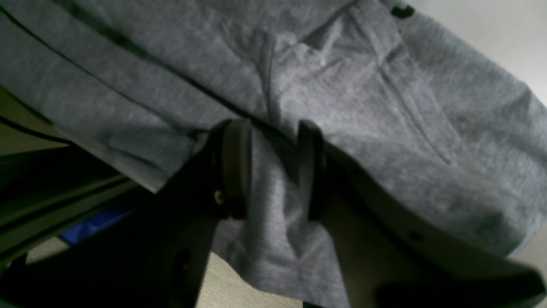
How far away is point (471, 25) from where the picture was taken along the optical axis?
6.13 inches

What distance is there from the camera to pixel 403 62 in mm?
145

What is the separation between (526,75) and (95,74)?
292 millimetres

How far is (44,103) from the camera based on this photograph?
15.0 cm

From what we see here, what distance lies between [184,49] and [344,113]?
0.104 metres

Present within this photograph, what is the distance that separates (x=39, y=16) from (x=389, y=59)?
228mm

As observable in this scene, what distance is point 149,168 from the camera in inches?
5.81

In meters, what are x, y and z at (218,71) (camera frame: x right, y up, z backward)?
(-0.032, 0.048, -0.135)

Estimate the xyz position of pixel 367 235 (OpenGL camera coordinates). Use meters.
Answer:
(0.025, -0.022, -0.063)

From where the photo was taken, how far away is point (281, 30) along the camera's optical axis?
0.463 ft

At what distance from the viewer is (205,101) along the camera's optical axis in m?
0.140

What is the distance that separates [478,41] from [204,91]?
0.608 ft

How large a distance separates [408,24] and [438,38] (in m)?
0.021

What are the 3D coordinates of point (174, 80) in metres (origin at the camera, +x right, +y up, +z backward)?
(-0.061, 0.045, -0.141)

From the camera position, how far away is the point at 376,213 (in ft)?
0.198

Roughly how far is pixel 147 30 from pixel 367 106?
0.473 feet

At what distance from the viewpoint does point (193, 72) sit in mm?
136

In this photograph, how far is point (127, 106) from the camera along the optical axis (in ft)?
0.477
